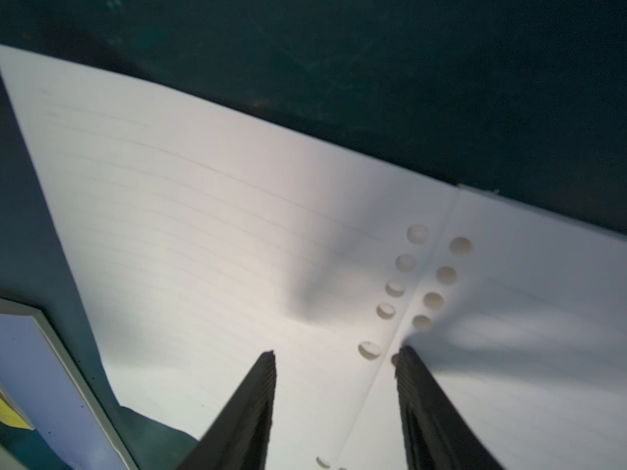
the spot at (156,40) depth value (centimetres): 7.7
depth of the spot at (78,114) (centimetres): 9.8
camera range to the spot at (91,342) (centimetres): 18.4
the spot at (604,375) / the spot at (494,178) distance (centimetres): 6.3
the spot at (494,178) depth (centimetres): 6.1
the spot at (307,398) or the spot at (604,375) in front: spot at (604,375)
